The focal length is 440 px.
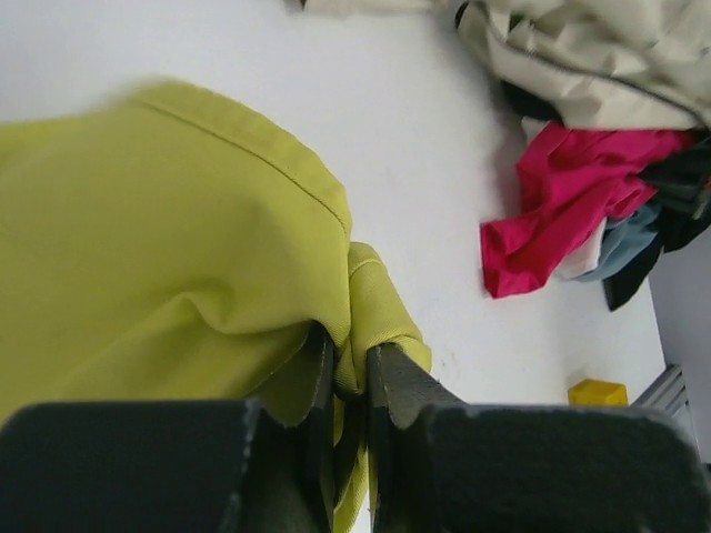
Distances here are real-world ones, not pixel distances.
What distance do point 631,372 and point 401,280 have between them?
50.0 centimetres

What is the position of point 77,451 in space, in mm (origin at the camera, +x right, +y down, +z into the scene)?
(-21, 13, 32)

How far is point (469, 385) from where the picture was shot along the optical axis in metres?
0.50

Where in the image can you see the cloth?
(168, 245)

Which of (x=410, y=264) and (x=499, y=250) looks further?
(x=499, y=250)

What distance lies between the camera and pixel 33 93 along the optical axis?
0.29 metres

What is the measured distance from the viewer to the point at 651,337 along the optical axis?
748mm

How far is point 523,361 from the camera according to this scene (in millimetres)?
554

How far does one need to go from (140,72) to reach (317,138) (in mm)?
151

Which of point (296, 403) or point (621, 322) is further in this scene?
point (621, 322)

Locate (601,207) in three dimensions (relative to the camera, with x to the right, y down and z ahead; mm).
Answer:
(265, -72, 472)

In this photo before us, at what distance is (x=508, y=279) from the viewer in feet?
1.63

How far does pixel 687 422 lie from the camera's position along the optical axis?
2.642 ft

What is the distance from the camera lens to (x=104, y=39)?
311mm

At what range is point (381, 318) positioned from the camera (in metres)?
0.12

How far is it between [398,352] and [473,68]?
0.52 metres

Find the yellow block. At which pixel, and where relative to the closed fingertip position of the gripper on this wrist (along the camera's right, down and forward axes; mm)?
(597, 391), offset (327, 144, 439)

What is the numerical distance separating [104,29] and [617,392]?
2.239 feet

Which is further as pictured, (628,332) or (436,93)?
(628,332)
